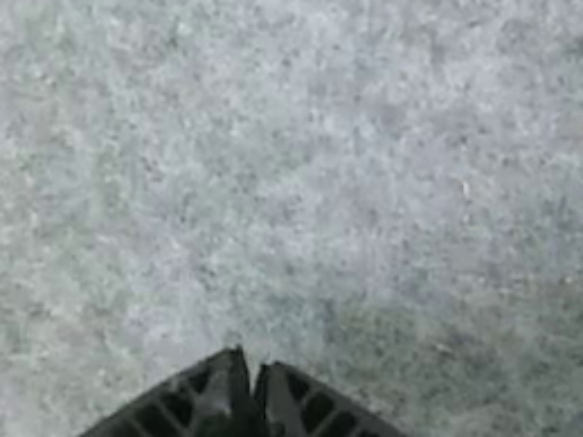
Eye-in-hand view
Give the range difference of point (95,106) relative to point (210,431). Roughly is fine.

Approximately 47 mm.

What's the distance between point (46,163) and point (581,395)? Roughly is fine.

Close to 90 mm.

Is point (32,102) less than 400 mm from the camera? (Y/N)

Y

Depth of point (46,163) from the viewer? Roughly is fine.

About 160 mm.

How much distance separates the camera from point (235,190)? Roughly is fine.

It's roughly 160 mm from the lens.

How far from the camera would you say point (581,395) is? Roughly is fine.

It's roughly 152 mm from the lens.

